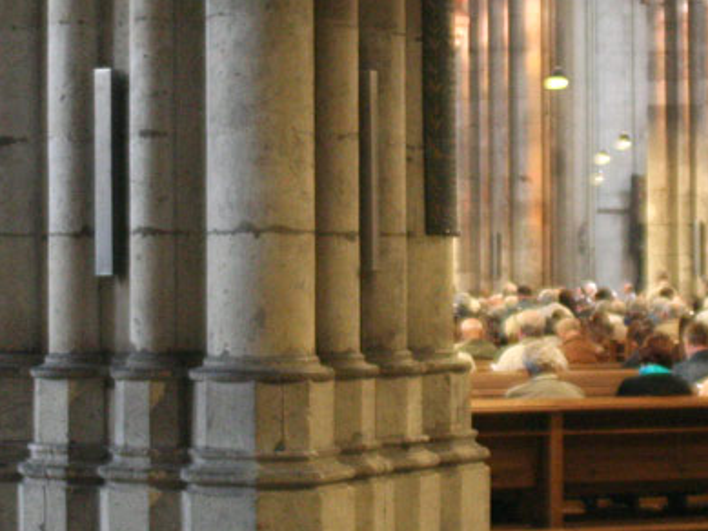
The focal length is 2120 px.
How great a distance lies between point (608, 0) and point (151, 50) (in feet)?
169

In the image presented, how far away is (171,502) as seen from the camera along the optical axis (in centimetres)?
791

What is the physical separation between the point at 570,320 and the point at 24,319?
7.97 m

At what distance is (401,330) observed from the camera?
28.2 feet

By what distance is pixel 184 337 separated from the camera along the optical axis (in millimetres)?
8198

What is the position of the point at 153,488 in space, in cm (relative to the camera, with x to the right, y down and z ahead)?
(-75, 83, 790)

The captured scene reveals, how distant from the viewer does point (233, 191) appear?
7.92 metres

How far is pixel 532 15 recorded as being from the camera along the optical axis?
33950 mm

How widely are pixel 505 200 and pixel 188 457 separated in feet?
85.9

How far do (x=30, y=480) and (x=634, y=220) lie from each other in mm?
51255

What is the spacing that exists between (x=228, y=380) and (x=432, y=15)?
1.92 m

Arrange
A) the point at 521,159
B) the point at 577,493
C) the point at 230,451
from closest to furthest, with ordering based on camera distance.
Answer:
the point at 230,451, the point at 577,493, the point at 521,159

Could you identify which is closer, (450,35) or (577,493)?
(450,35)

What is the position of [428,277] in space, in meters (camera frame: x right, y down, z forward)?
(0.31, 0.05, 8.82)

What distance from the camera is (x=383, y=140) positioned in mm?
8510

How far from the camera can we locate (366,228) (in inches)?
333

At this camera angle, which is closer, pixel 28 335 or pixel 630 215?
pixel 28 335

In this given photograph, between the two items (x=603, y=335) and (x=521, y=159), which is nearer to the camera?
(x=603, y=335)

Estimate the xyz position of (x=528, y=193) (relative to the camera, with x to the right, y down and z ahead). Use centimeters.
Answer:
(278, -115, 3387)

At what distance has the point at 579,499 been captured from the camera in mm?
12633

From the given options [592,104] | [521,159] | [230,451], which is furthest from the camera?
[592,104]

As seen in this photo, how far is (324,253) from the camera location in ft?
27.0

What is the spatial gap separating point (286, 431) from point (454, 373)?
1202mm
